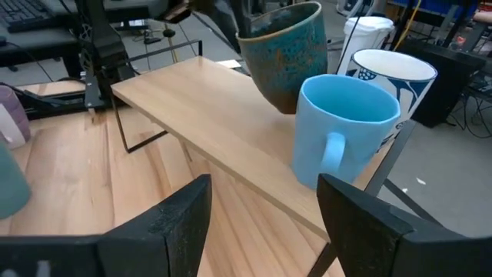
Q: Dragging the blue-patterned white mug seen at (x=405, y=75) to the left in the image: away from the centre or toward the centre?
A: Toward the centre
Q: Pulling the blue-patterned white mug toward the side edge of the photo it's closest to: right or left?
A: Right
